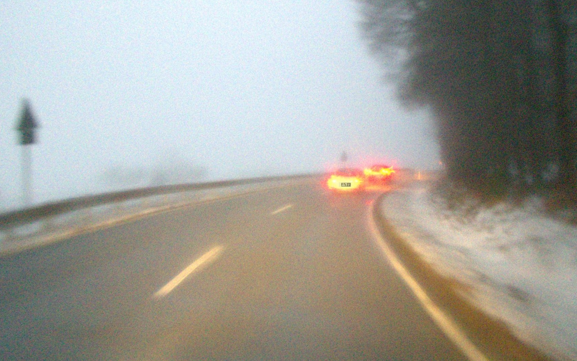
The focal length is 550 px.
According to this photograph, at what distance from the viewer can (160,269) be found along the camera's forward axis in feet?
26.9

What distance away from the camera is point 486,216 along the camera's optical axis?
15656 mm

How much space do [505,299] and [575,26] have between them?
29.7 feet

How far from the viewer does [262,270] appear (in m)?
8.23

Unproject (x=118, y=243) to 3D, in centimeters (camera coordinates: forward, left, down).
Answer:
(1058, 322, 114)

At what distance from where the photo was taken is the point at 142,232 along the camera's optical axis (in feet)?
41.0

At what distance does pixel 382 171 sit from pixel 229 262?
34.1 m

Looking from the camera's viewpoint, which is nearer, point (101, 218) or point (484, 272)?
point (484, 272)

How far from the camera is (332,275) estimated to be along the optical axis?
26.3 ft

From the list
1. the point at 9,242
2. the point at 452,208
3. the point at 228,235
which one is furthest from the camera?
the point at 452,208

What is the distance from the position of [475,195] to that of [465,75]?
5.66 m

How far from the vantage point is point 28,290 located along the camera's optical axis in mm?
6902

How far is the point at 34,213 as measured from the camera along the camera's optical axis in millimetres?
11501

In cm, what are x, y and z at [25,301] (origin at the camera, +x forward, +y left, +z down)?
(629, 295, 129)

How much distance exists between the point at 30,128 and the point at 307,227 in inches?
278

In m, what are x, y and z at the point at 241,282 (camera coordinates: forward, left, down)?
(7.45, 0.62, 1.31)

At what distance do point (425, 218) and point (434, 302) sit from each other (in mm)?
13085

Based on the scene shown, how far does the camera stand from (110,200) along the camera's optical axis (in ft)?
48.9

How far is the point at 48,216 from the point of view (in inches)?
469

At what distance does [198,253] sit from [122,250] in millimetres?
1426

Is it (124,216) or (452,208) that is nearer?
(124,216)

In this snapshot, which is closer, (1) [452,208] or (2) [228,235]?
(2) [228,235]

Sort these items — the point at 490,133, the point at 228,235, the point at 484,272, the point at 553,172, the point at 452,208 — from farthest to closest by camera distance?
the point at 490,133, the point at 452,208, the point at 553,172, the point at 228,235, the point at 484,272
